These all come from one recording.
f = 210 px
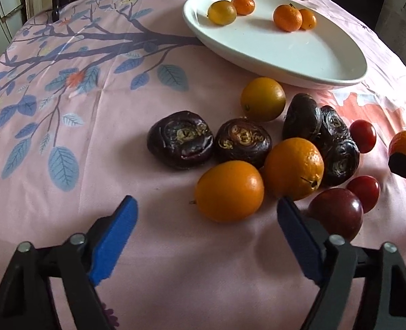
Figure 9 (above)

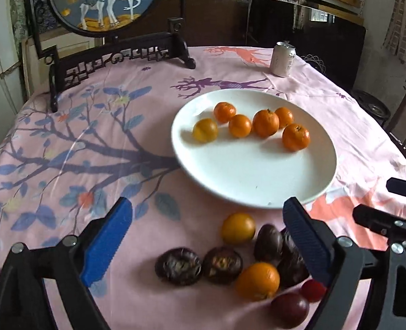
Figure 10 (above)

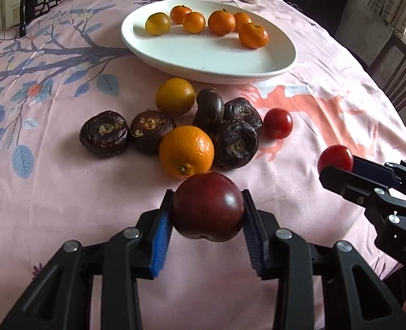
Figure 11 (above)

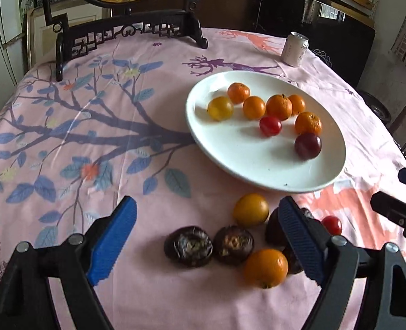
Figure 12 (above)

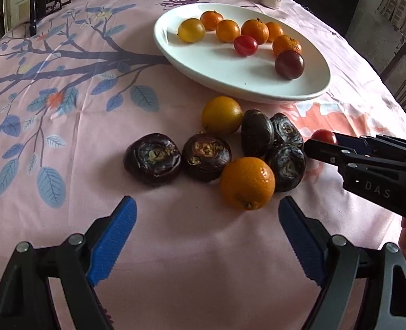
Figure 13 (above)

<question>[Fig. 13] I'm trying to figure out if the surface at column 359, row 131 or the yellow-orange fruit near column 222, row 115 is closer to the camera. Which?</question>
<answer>That would be the yellow-orange fruit near column 222, row 115.</answer>
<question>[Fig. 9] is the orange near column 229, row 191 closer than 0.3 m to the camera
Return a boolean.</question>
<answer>true</answer>
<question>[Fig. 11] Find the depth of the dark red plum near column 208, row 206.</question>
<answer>The dark red plum near column 208, row 206 sits about 0.096 m away.</answer>
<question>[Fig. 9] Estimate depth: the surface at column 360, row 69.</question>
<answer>I'd say 0.180 m.</answer>
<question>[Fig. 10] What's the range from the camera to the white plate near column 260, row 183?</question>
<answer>Close to 0.268 m.</answer>
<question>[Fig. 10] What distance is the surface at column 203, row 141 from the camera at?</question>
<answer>I'd say 0.304 m.</answer>
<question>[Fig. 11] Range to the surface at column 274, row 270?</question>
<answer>I'd say 0.069 m.</answer>
